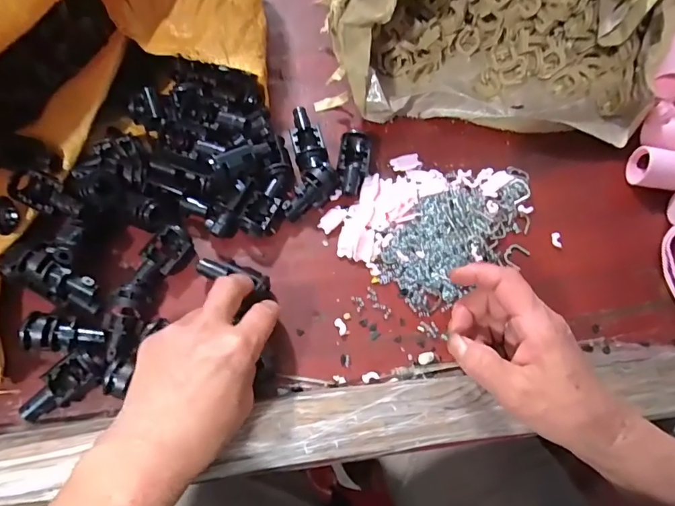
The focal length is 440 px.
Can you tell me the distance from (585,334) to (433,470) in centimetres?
17.0

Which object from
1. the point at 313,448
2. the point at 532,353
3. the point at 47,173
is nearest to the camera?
the point at 532,353

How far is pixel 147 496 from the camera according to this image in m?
0.21

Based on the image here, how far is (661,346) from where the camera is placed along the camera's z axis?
0.33m

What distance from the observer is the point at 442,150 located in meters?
0.39

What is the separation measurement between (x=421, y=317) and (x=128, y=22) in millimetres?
324

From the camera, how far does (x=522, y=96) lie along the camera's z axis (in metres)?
0.40

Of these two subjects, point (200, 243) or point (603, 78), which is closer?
point (200, 243)

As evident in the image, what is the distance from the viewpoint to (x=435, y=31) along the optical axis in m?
0.39

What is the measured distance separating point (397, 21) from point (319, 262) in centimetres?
21.9

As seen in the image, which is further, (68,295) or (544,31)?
(544,31)

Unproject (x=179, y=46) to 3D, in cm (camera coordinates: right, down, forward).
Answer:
(-12.2, -15.9, 34.1)

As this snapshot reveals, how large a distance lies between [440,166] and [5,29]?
312mm

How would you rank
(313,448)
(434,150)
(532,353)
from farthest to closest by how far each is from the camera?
(434,150)
(313,448)
(532,353)

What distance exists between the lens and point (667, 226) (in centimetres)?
36.2

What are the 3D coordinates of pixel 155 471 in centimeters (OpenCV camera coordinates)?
(-8.7, 10.4, 21.0)

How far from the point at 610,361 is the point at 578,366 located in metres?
0.09

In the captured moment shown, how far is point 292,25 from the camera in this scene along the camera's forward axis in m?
0.43

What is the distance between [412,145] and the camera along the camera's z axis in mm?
388

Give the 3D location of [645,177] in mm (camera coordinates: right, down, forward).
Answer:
(251, -62, 360)

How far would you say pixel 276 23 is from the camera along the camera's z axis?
0.43 meters

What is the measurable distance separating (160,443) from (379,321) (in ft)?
0.56

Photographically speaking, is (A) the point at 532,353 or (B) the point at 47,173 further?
(B) the point at 47,173
